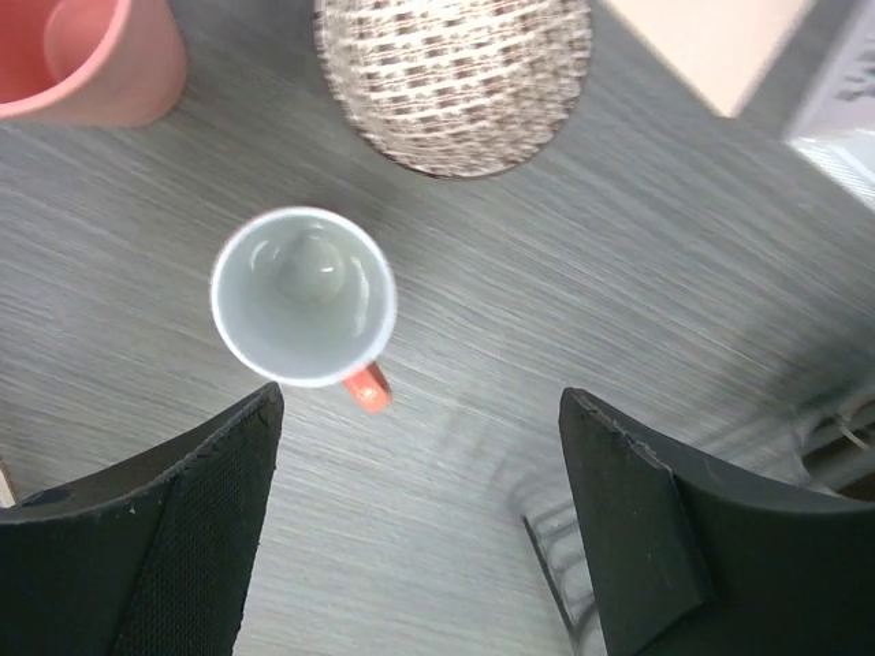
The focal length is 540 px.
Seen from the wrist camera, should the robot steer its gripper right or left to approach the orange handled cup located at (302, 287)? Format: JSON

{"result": "left"}

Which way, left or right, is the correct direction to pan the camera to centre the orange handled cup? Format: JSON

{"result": "left"}

